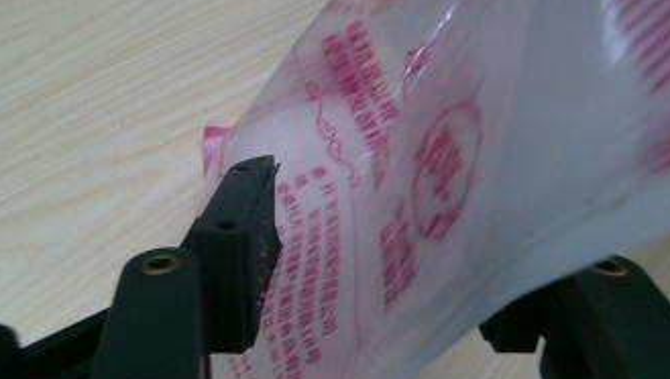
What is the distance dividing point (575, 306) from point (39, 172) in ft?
0.708

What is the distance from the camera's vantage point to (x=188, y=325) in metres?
0.064

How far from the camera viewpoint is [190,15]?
0.911 ft

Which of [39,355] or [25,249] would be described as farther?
[25,249]

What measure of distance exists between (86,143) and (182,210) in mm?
63

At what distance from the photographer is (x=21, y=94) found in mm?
224

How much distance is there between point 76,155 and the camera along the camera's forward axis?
8.02 inches

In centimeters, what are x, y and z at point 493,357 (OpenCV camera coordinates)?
(6.0, 6.4, 16.7)

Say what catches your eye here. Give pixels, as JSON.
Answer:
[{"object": "printed plastic packet", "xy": [428, 172]}]

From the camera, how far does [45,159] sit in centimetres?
20.1

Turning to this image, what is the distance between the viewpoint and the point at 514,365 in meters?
0.166

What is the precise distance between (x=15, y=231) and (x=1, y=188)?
0.025 m

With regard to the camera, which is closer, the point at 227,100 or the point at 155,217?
the point at 155,217

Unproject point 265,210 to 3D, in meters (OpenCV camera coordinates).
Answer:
(-0.016, 0.005, 0.101)

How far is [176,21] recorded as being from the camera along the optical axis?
0.894ft

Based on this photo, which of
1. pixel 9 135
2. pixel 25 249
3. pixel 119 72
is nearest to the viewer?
pixel 25 249

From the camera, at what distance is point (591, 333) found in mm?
59

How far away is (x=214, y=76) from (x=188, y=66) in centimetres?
1.7
